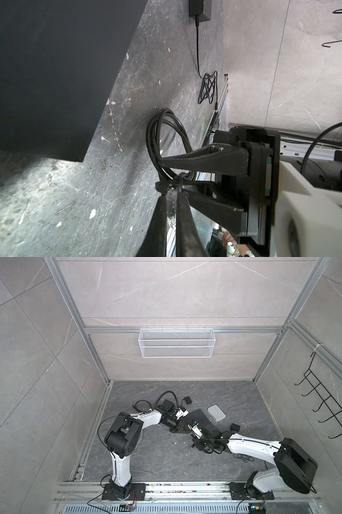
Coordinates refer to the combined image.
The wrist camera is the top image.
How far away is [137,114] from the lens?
0.167m

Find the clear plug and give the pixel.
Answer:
[171, 200]

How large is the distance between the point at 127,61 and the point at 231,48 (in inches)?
21.39

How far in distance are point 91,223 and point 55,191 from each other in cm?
5.0

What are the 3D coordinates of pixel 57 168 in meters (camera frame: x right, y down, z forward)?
(-0.081, 0.026, 0.104)

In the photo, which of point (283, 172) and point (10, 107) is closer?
point (10, 107)

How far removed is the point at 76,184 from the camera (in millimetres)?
118

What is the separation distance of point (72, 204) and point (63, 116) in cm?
7.5

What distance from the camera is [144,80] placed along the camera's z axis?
16.9cm

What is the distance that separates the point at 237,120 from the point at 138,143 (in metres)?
0.709

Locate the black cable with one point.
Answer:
[162, 138]

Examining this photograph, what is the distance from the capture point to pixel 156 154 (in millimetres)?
162

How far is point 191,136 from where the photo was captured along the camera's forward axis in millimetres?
335

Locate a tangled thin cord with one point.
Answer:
[208, 89]

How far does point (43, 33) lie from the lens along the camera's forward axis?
0.068 m

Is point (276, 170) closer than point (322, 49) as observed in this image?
Yes

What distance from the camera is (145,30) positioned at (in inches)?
6.30

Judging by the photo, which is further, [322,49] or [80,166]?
[322,49]

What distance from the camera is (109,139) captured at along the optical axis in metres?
0.139

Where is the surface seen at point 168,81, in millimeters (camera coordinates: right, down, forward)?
(-4, -67, 215)
